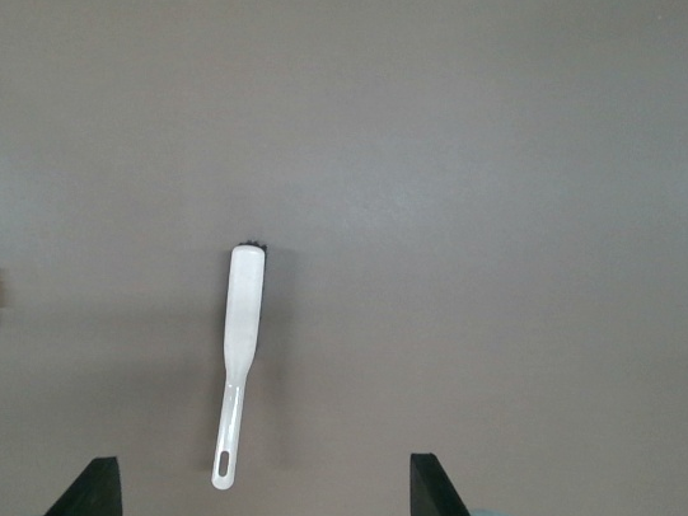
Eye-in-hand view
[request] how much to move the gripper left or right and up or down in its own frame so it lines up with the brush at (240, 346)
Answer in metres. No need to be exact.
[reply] 0.05 left and 0.06 down
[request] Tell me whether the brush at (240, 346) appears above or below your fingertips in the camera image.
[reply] above
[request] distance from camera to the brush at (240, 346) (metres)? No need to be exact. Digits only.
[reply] 0.57
